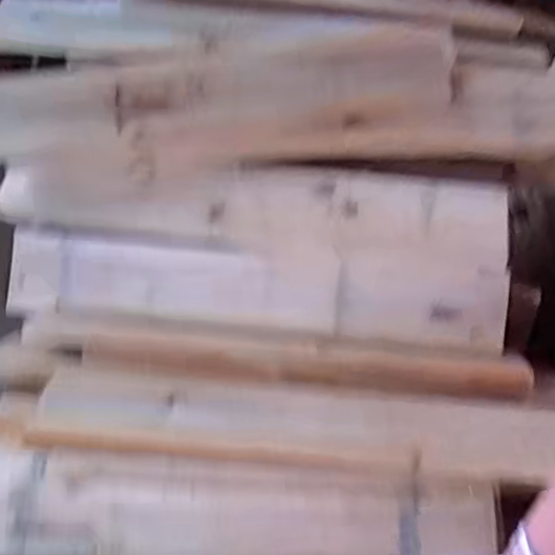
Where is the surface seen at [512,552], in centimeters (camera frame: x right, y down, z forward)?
(12.2, 14.3, 34.8)

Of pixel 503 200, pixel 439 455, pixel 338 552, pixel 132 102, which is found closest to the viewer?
pixel 338 552

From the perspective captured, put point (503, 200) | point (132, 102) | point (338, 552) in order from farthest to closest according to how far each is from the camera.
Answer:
point (132, 102), point (503, 200), point (338, 552)

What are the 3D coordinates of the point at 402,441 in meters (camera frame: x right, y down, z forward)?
(0.104, 0.137, 0.562)

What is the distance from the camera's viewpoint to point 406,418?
0.583 meters

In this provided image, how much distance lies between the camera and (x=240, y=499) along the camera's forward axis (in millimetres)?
502

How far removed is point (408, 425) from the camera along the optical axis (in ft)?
1.888

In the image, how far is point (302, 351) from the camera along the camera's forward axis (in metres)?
0.651

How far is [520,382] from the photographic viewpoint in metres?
0.602

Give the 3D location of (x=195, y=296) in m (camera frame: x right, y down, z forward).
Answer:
(-0.082, 0.019, 0.672)

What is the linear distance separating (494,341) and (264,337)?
220 millimetres

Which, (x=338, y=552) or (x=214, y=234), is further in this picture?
(x=214, y=234)

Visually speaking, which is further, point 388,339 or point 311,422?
point 388,339

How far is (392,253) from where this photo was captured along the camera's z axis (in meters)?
0.632

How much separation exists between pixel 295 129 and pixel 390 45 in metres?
0.142

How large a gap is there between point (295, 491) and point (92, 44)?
52.4cm

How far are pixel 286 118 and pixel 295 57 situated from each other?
2.38 inches

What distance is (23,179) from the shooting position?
0.697 metres

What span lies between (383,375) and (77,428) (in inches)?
10.90

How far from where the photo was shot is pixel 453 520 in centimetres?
49.3

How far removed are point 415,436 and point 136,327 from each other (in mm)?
294

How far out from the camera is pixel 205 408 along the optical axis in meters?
0.587

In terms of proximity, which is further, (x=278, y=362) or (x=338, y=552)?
(x=278, y=362)
